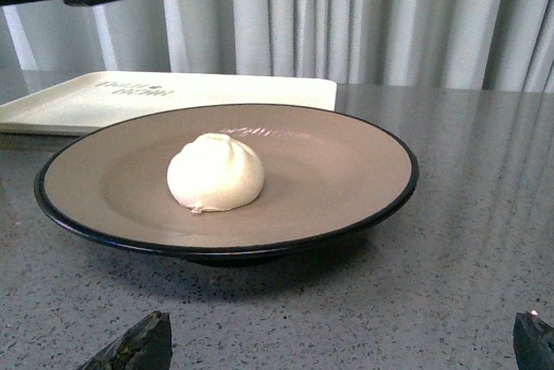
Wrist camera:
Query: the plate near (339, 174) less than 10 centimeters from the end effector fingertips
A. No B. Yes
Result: A. No
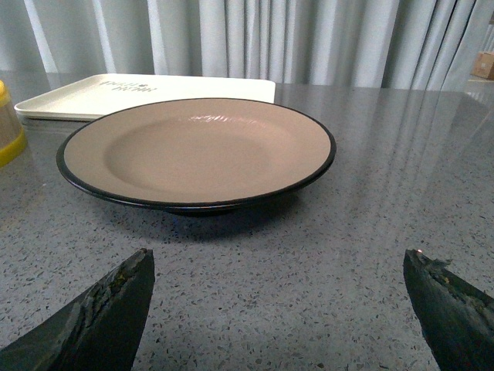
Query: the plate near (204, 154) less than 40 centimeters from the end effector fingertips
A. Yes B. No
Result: A. Yes
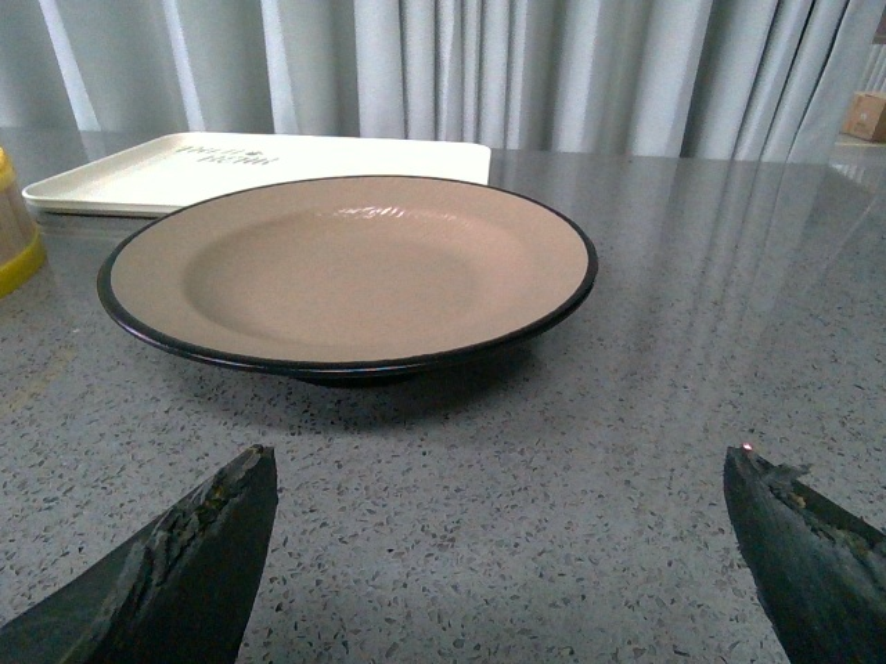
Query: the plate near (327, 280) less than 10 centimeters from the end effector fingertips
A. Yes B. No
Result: B. No
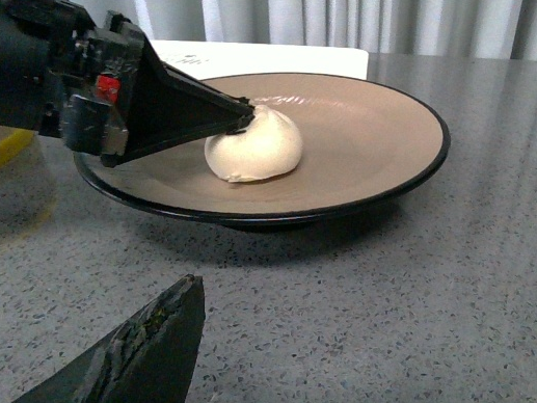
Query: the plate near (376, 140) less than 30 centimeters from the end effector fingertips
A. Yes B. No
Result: A. Yes
